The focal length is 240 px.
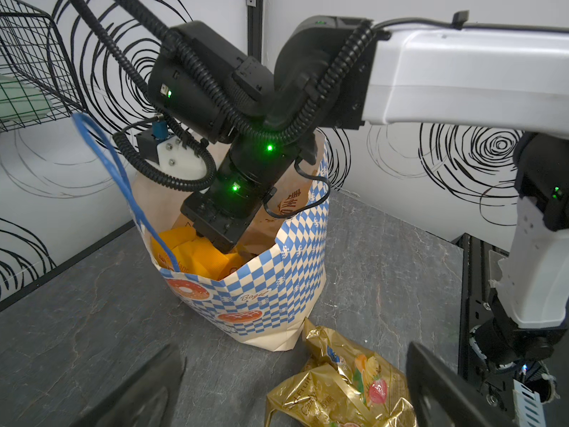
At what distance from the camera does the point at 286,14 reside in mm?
625

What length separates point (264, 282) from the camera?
25.3cm

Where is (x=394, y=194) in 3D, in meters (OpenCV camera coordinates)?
(0.331, -0.052, 0.700)

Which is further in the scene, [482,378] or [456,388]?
[482,378]

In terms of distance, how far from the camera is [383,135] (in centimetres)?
63.4

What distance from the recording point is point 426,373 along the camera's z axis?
2.98 inches

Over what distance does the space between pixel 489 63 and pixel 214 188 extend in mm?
236

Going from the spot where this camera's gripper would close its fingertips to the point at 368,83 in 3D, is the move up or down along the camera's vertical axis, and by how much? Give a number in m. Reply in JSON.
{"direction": "up", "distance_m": 0.134}

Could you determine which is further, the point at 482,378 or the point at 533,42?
the point at 482,378

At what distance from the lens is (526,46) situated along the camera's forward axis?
14.2 cm

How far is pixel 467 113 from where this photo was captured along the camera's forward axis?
0.166 m

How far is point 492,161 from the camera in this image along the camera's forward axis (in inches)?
20.89

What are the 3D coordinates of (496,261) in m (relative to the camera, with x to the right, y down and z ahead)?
(0.542, 0.115, 0.581)

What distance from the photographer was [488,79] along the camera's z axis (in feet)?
0.500

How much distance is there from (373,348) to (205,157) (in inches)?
15.92

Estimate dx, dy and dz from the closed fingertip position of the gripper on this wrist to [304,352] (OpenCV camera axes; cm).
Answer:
(3.1, 16.9, 30.9)

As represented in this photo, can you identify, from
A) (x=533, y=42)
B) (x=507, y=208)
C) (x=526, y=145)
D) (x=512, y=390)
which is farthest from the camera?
(x=507, y=208)

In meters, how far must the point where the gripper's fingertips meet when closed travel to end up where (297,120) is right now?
0.137

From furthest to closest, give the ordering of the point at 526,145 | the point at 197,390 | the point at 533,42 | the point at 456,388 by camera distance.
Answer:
the point at 197,390 > the point at 526,145 > the point at 533,42 > the point at 456,388

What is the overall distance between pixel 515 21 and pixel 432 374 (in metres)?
0.625

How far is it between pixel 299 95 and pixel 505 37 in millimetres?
133

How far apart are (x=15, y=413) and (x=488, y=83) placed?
615 millimetres

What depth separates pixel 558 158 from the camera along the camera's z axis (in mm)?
199

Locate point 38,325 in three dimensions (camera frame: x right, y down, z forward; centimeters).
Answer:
(-39.9, 17.0, 40.2)

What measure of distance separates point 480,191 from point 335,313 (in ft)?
1.548

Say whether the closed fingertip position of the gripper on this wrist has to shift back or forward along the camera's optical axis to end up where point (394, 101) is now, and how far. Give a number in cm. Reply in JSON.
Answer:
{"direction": "forward", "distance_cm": 7.2}

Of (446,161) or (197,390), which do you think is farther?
(446,161)
